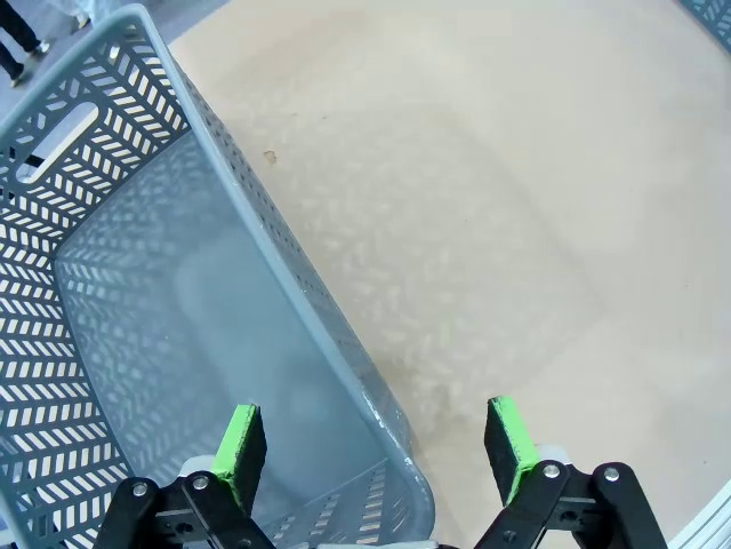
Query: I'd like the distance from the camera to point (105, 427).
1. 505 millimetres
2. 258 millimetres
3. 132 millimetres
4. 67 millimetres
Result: 2.
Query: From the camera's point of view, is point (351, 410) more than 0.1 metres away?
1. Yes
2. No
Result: 1.
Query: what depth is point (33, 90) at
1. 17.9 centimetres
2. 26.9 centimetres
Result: 1.
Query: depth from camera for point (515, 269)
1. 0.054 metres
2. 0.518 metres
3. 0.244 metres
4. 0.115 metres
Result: 3.
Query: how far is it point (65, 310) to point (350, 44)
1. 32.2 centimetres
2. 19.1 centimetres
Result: 1.
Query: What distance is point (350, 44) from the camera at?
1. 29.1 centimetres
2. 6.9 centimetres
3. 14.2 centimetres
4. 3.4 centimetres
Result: 1.
